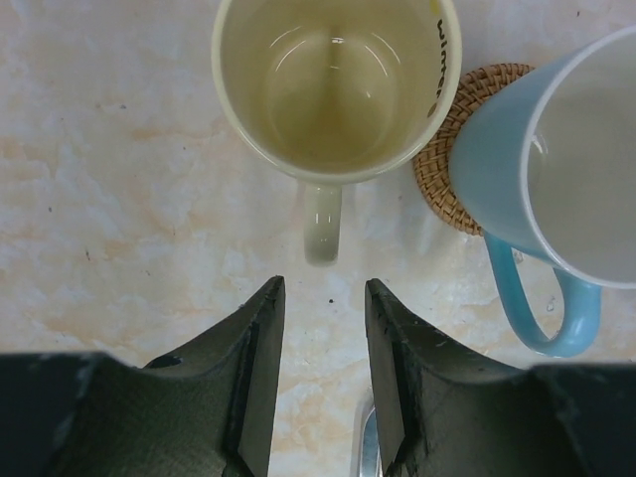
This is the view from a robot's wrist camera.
Between the surface at column 195, row 192 and the cream cup at column 336, row 84, how far is it? Reply in plain English. The real-world distance between the cream cup at column 336, row 84 and the surface at column 195, row 192 is approximately 102 millimeters.
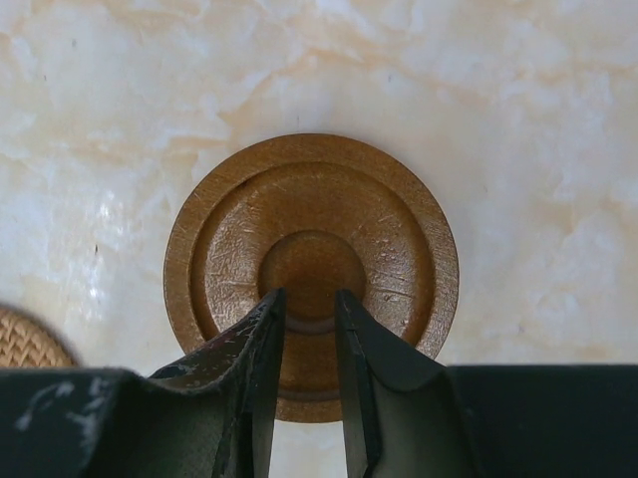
Between the turned wooden coaster at column 311, row 199 and the surface at column 252, row 276, how far is it? Reply in plain English. The real-world distance between the surface at column 252, row 276 and the turned wooden coaster at column 311, row 199 is approximately 37 millimeters.
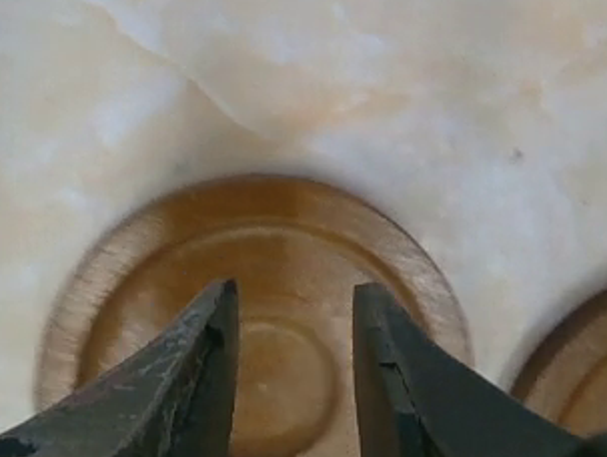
Between the surface at column 227, row 189 and the dark wooden coaster at column 275, row 229, how far is it? Reply in plain English. The real-world distance between the dark wooden coaster at column 275, row 229 and the surface at column 227, row 189 is approximately 15 millimeters.
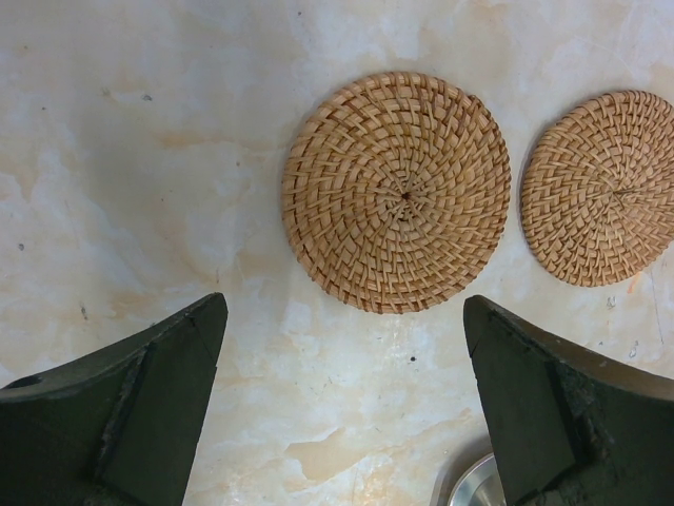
Between the woven coaster at column 397, row 192 and the surface at column 550, row 34, how far is it? Reply in plain English. The real-world distance between the surface at column 550, row 34 and the woven coaster at column 397, row 192 is approximately 99 millimeters.
